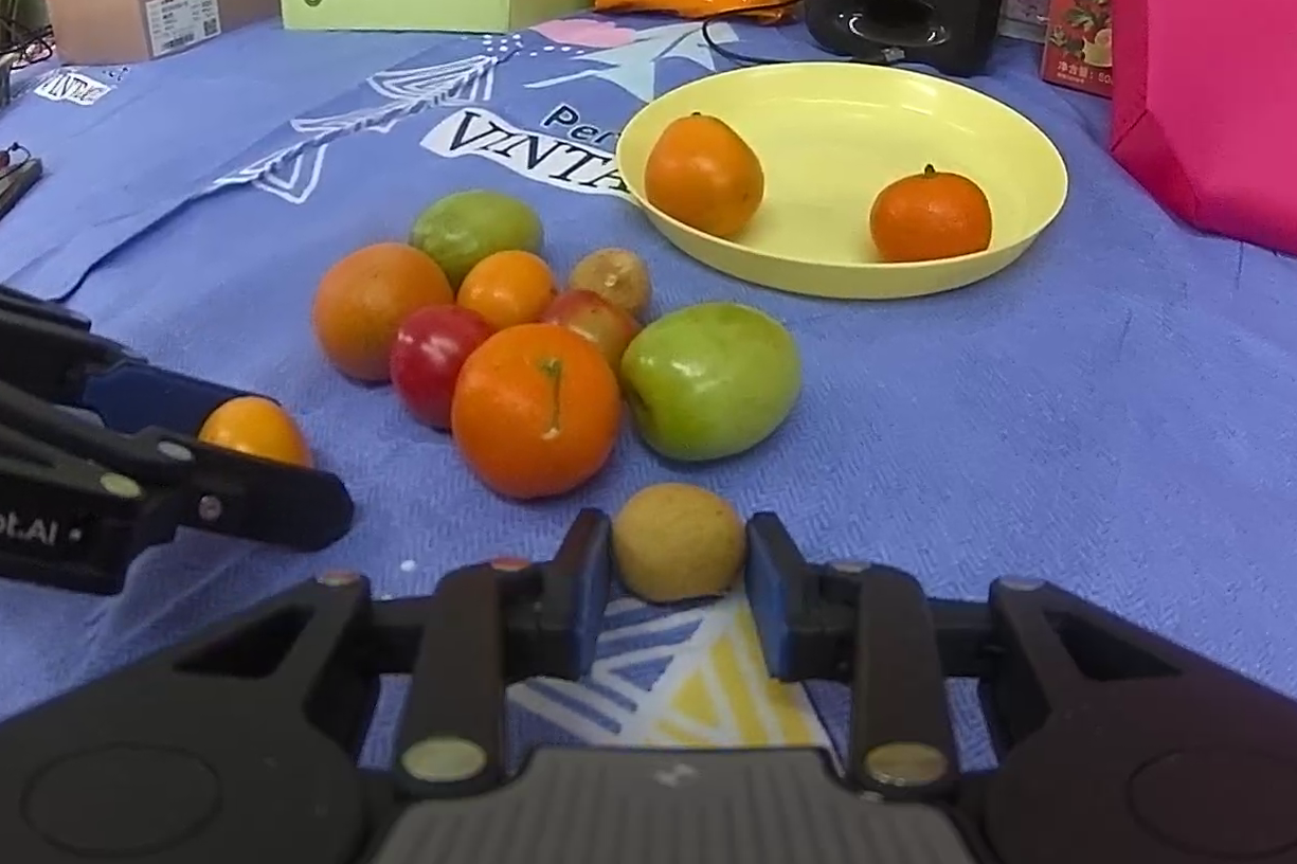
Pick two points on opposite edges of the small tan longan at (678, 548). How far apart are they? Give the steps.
True span: about 2.2 cm
Edges: (678, 483), (678, 603)
Span in the image = 603 - 483 = 120 px
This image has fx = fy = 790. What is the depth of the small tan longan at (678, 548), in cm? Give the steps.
Distance = focal length * true span / span in the image = 790 * 2.2 / 120 = 14.5 cm
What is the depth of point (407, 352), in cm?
19.7
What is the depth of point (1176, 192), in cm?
27.9
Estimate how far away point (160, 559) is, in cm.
16.0
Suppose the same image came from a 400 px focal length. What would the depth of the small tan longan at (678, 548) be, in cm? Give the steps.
Distance = focal length * true span / span in the image = 400 * 2.2 / 120 = 7.3 cm
